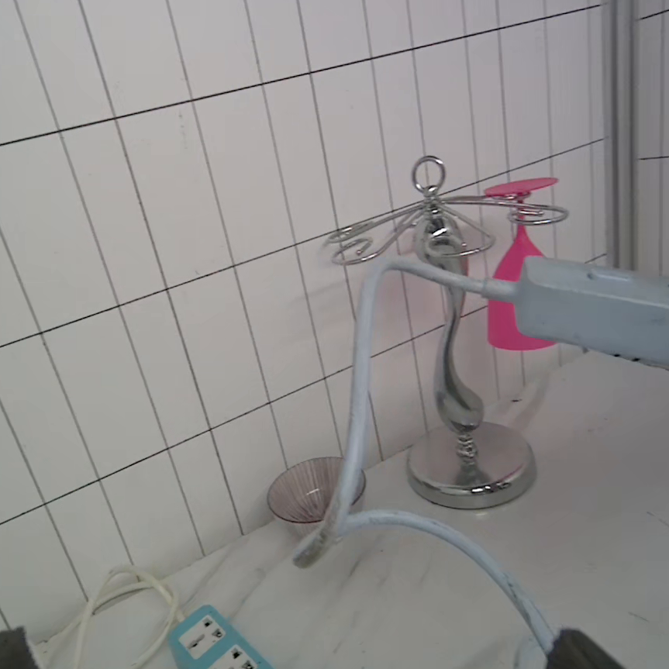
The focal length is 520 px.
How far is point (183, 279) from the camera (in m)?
0.550
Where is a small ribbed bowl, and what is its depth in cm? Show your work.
Pixel: (304, 487)
Opposite edges: (286, 524), (316, 458)
Apparent size = √((316 - 286)² + (524 - 458)²) = 72 px
Real size ≈ 7.9 cm
Distance = focal length · real size / apparent size = 520 · 7.9 / 72 = 57.1 cm
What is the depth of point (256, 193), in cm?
56.0
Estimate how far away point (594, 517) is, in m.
0.515
